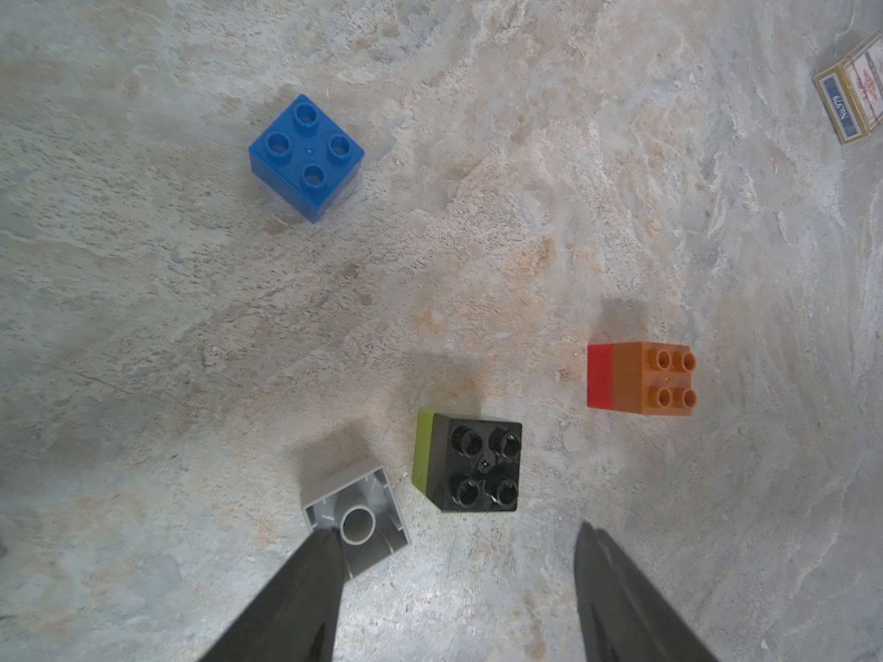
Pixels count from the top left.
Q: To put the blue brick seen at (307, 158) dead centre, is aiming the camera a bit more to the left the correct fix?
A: yes
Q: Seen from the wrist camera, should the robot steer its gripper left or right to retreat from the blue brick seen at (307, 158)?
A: right
